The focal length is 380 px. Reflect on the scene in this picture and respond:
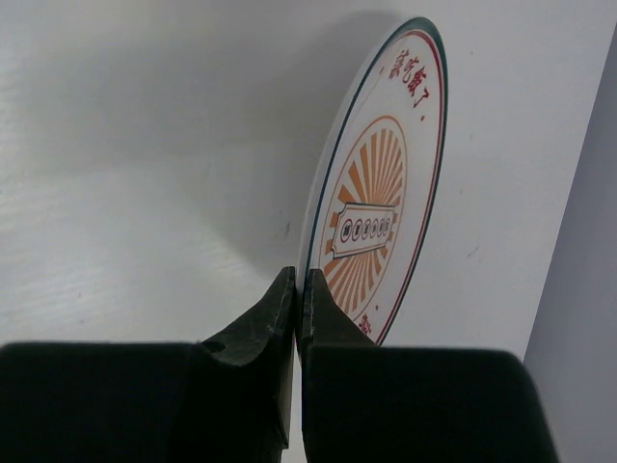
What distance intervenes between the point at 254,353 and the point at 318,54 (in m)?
0.158

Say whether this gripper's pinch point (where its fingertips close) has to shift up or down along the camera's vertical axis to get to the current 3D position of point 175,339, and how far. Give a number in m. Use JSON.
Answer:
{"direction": "down", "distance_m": 0.043}

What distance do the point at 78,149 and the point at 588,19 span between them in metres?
0.342

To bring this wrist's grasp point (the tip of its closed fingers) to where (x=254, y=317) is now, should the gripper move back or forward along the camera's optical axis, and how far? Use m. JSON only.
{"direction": "back", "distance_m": 0.056}

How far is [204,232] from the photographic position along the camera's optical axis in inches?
7.63

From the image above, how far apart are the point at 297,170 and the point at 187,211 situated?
0.061 meters

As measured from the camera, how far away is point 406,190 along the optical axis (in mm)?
221

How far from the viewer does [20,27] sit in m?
0.132

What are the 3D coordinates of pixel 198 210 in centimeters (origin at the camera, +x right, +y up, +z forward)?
(-5.9, 0.9, 18.8)

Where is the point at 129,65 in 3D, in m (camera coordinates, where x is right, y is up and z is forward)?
(-0.076, 0.066, 0.151)

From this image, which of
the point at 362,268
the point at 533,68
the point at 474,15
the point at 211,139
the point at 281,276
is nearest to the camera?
the point at 281,276

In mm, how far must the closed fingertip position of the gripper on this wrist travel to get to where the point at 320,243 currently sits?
15

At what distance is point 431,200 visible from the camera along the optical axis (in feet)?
0.833

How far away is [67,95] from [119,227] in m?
0.058

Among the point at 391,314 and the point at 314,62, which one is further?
the point at 391,314

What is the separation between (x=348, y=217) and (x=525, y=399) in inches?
5.65

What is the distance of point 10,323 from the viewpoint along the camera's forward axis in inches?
6.57

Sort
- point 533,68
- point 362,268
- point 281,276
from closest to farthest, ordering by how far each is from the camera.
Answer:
point 281,276
point 362,268
point 533,68

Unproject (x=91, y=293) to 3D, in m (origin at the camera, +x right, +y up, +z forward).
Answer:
(-0.108, -0.031, 0.179)

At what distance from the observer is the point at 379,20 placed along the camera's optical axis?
191 mm

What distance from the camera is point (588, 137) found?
34.7 centimetres

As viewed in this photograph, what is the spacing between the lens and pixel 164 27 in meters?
0.152

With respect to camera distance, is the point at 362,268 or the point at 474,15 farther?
the point at 474,15

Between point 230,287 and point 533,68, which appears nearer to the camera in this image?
point 230,287

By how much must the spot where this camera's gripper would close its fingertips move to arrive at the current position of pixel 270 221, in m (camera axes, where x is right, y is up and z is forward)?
(-0.020, 0.023, 0.060)

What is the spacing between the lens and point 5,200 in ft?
0.489

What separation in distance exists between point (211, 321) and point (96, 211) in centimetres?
8.8
